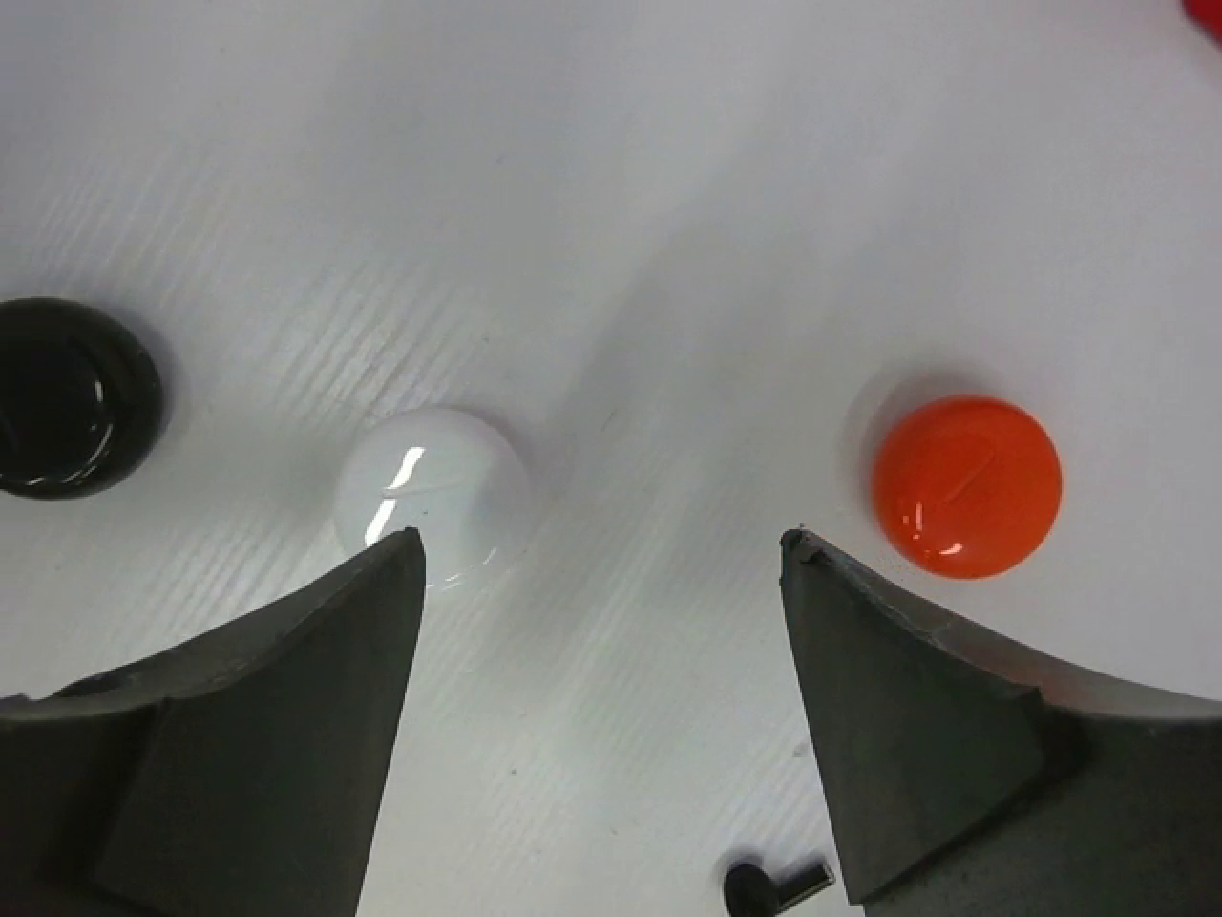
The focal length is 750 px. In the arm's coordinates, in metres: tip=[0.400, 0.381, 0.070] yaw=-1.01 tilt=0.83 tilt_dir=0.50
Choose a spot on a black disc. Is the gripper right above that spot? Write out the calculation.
Black disc: at (83, 400)
Spot straight below the gripper: (589, 510)
Gap right in the picture ≈ -0.120 m
Gap up in the picture ≈ 0.029 m
Picture right, in the arm's axes = (cos(yaw), sin(yaw)) = (cos(-1.01), sin(-1.01)) = (0.532, -0.847)
Picture up, in the arm's axes = (-sin(yaw), cos(yaw)) = (0.847, 0.532)
Move = gap right · picture right + gap up · picture up = -0.120 · (0.532, -0.847) + 0.029 · (0.847, 0.532) = (-0.039, 0.117) m
Goal = tip + move = (0.400, 0.381) + (-0.039, 0.117) = (0.361, 0.498) m
Length of the move = √((-0.039)² + 0.117²) = 0.123 m
Lined up (within 0.02 m)? 0.123 ≥ 0.02, so no
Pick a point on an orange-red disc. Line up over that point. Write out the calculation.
Orange-red disc: at (969, 467)
Spot straight below the gripper: (589, 510)
Gap right in the picture ≈ 0.096 m
Gap up in the picture ≈ 0.013 m
Picture right, in the arm's axes = (cos(yaw), sin(yaw)) = (cos(-1.01), sin(-1.01)) = (0.532, -0.847)
Picture up, in the arm's axes = (-sin(yaw), cos(yaw)) = (0.847, 0.532)
Move = gap right · picture right + gap up · picture up = 0.096 · (0.532, -0.847) + 0.013 · (0.847, 0.532) = (0.062, -0.074) m
Goal = tip + move = (0.400, 0.381) + (0.062, -0.074) = (0.462, 0.307) m
Length of the move = √(0.062² + (-0.074)²) = 0.097 m
Lined up before moving (within 0.02 m)? 0.097 ≥ 0.02, so no
